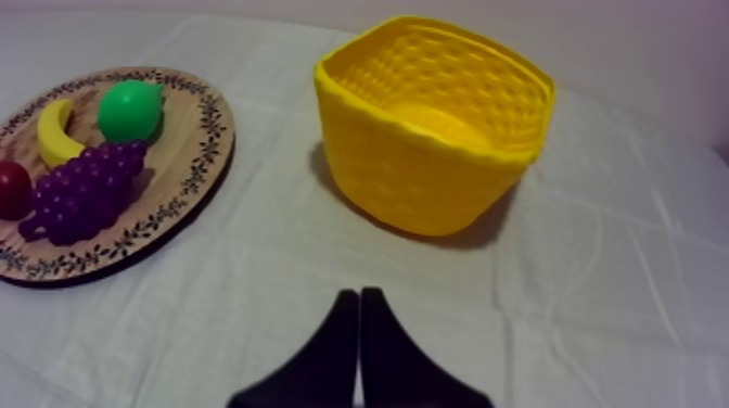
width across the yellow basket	15.7 cm.
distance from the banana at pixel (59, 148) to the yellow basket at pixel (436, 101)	40.0 cm.
